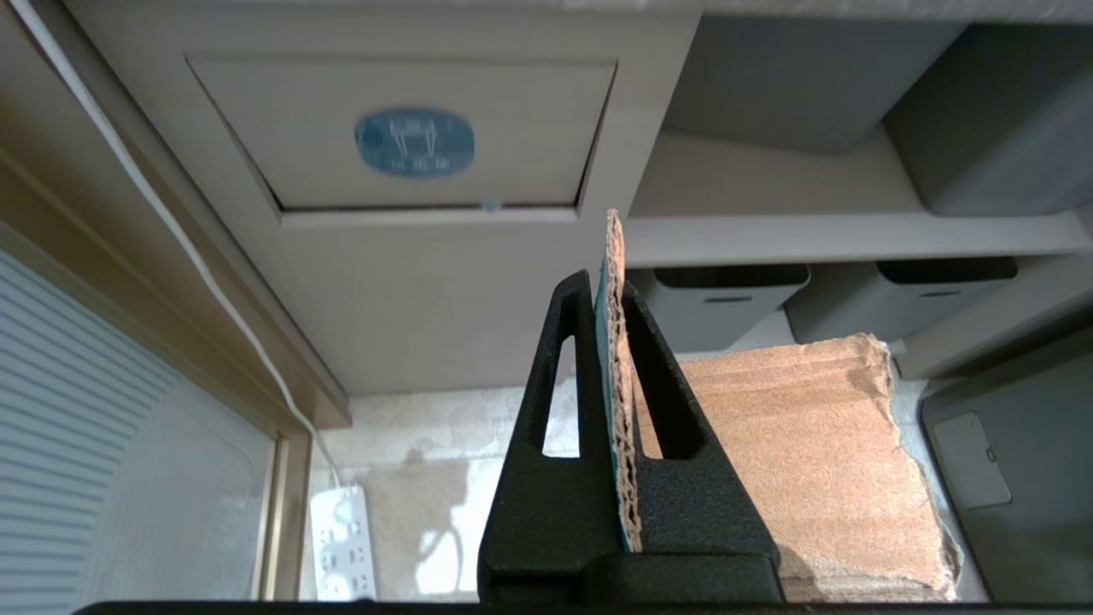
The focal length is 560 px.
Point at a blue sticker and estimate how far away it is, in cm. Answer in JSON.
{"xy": [415, 142], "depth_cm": 47.4}
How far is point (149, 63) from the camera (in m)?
0.362
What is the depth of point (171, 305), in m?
0.542
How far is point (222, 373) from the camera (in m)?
0.665
